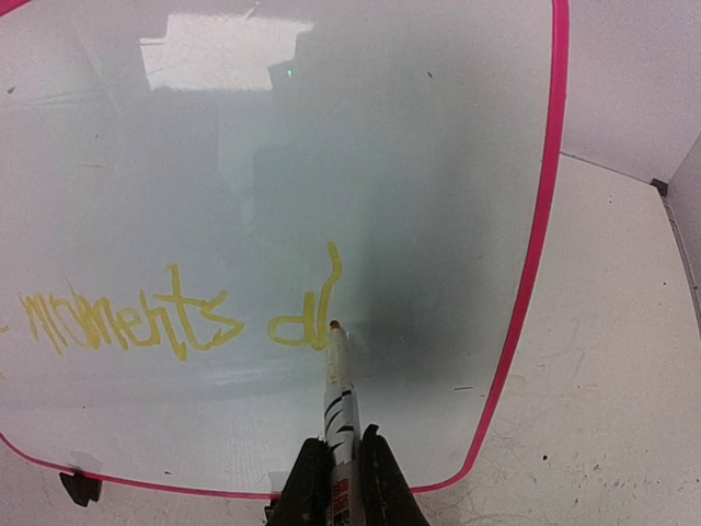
1. I'd like the distance from the camera to the upstroke at pixel x=312, y=312. Report lengths in cm. A rough figure will do. Just the number.
14
2. The white marker at pixel x=340, y=389 — depth in cm? A rough figure will do. Just the number.
11
3. Which is nearer to the camera, would you say: pixel x=597, y=481 or pixel x=457, y=60?
pixel x=457, y=60
4. How far off is pixel x=241, y=124 from whoever took this picture in cm? A rough figure will do. Just the number.
11
